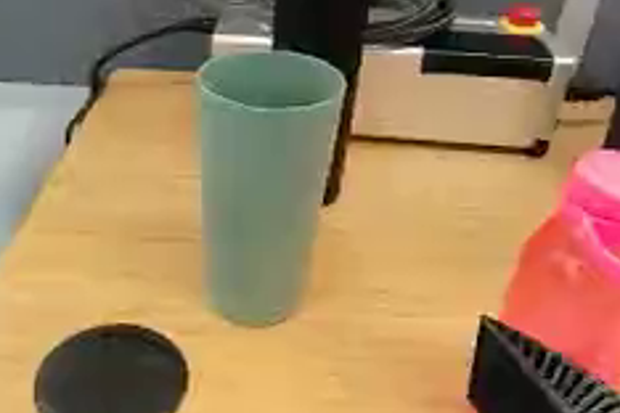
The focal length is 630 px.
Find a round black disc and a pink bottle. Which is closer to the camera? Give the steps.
Round black disc: pixel (115, 385), depth ≈ 38.4 cm
Pink bottle: pixel (594, 284), depth ≈ 27.7 cm
Depths: 27.7 < 38.4
Closer to the camera: pink bottle
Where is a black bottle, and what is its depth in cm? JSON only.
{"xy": [327, 33], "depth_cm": 47.2}
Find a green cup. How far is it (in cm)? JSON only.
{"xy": [271, 194], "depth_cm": 36.7}
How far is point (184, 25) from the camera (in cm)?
72.5
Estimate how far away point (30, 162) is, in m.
0.96
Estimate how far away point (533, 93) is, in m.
0.60
